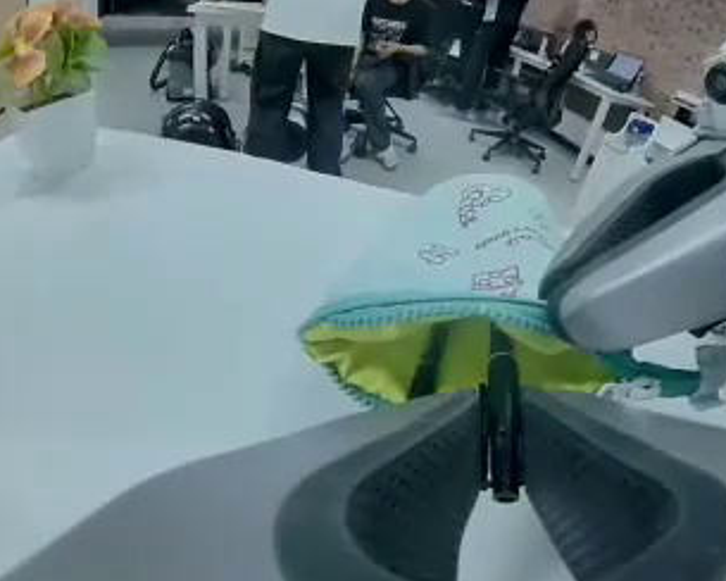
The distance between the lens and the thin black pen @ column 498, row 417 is 4.4 inches.
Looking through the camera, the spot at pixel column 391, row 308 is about 4.8 inches away.
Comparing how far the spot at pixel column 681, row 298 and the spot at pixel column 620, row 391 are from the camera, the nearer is the spot at pixel column 681, row 298.
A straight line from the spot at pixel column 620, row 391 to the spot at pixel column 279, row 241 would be 9.1 inches long.
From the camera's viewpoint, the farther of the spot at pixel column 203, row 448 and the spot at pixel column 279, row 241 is the spot at pixel column 279, row 241.
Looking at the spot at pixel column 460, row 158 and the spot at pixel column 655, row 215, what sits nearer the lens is the spot at pixel column 655, row 215.
